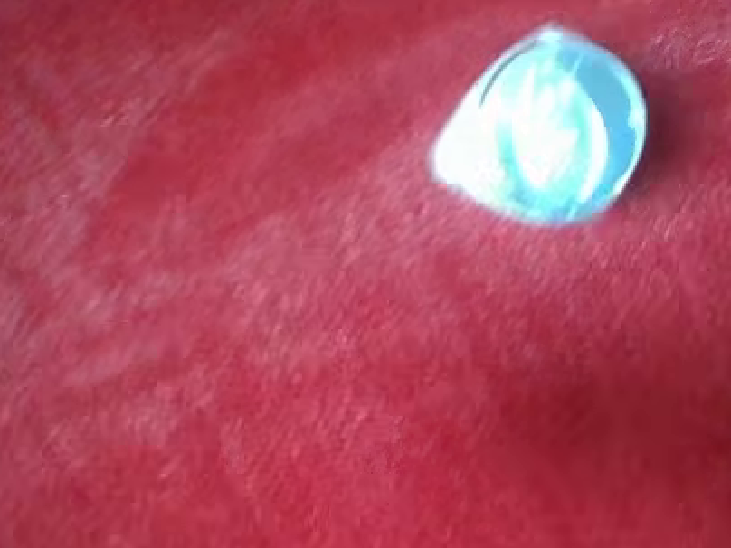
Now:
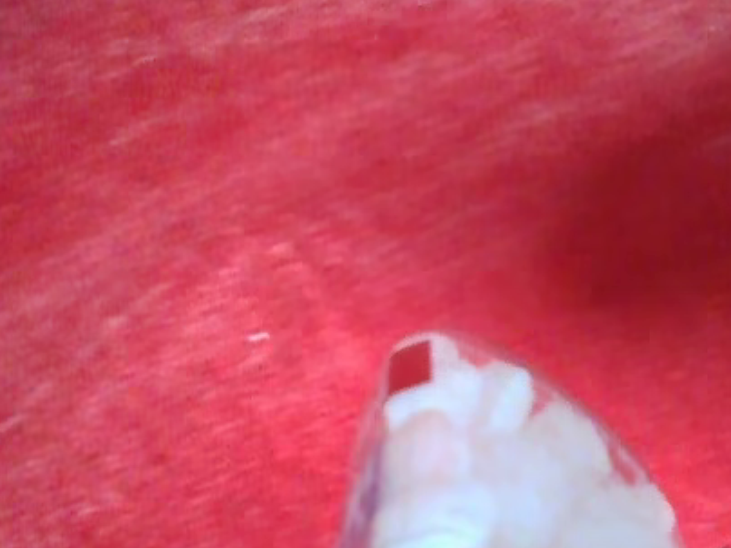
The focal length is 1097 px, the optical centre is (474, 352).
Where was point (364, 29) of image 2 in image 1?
out of view
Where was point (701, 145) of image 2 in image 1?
out of view
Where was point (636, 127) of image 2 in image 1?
out of view
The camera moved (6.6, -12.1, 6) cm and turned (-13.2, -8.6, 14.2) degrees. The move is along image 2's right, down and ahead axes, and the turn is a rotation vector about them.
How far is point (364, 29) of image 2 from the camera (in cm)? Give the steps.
Same point in image 1: out of view, so can't triangulate
Depth ~ 18.3 cm
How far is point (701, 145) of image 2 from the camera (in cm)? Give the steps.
Same point in image 1: out of view, so can't triangulate
Depth ~ 19.0 cm
